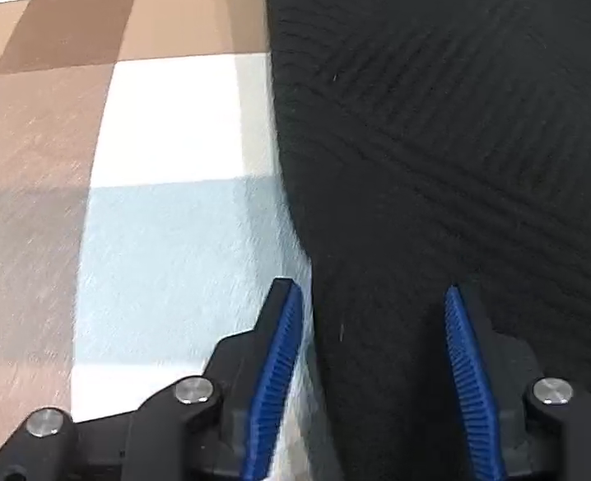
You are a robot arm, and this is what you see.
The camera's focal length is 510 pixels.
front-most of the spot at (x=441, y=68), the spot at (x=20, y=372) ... the spot at (x=20, y=372)
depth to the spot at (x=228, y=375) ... 9.2 centimetres
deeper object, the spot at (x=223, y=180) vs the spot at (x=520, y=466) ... the spot at (x=223, y=180)
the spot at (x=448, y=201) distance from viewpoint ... 17.3 centimetres
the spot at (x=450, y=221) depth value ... 16.8 centimetres
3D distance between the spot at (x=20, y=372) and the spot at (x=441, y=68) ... 20.2 centimetres
